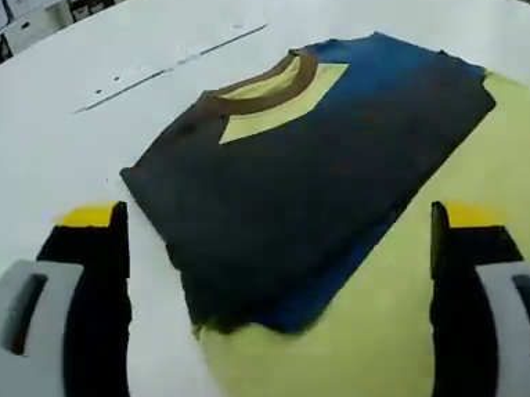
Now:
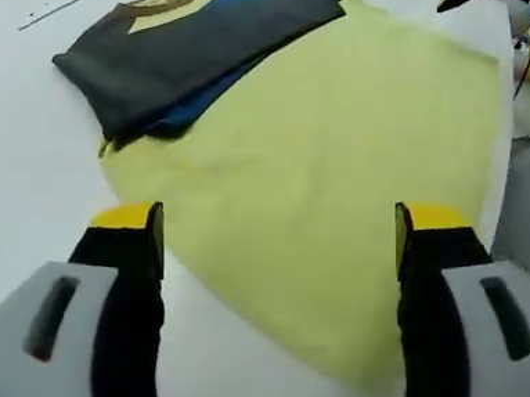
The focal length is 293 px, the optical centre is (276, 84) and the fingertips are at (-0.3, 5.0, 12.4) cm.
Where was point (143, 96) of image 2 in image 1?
[247, 256]
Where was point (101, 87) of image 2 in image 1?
[186, 235]
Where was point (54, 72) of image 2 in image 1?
[123, 193]
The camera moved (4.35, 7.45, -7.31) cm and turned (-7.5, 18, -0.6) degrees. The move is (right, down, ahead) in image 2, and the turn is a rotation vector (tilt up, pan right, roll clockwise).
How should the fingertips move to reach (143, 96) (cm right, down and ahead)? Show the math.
In image 1: (247, 256)
Lens distortion: too large to triangulate
Depth ≈ 21.4 cm
Right of the camera ≈ -10.5 cm
Down from the camera ≈ 0.9 cm
Offset = (right, down, depth) − fingertips = (-10.5, 0.9, 21.4) − (-0.3, 5.0, 12.4) = (-10.2, -4.1, 9.0) cm
Between the fingers? no
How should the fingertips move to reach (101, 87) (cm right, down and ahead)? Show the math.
In image 1: (186, 235)
Lens distortion: too large to triangulate
Depth ≈ 22.0 cm
Right of the camera ≈ -15.0 cm
Down from the camera ≈ 0.3 cm
Offset = (right, down, depth) − fingertips = (-15.0, 0.3, 22.0) − (-0.3, 5.0, 12.4) = (-14.7, -4.7, 9.6) cm
Between the fingers? no
